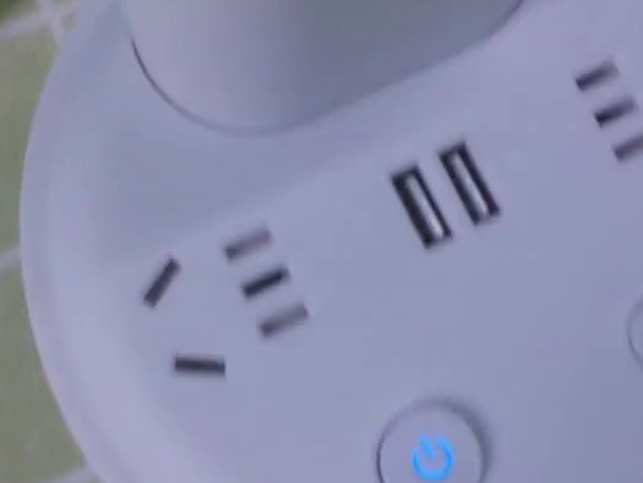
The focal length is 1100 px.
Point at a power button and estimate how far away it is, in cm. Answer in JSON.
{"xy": [432, 450], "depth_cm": 16.0}
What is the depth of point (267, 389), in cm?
16.1
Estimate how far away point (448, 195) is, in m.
0.17
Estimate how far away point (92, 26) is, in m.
0.17
